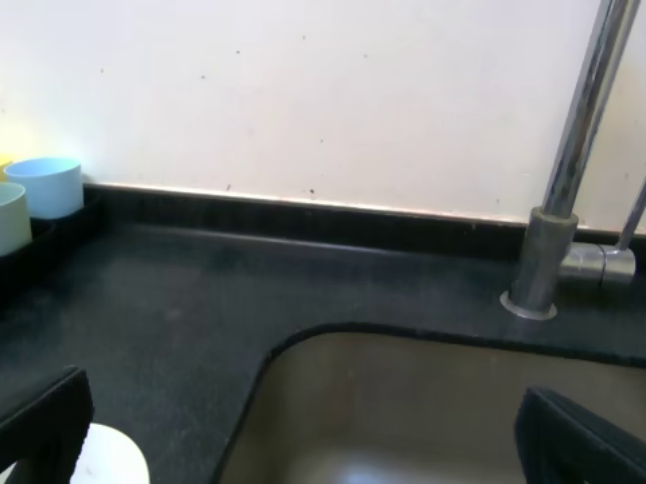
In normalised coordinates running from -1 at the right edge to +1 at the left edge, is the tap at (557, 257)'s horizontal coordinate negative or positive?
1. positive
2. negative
2.
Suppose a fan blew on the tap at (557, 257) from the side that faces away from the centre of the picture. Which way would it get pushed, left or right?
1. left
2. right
1.
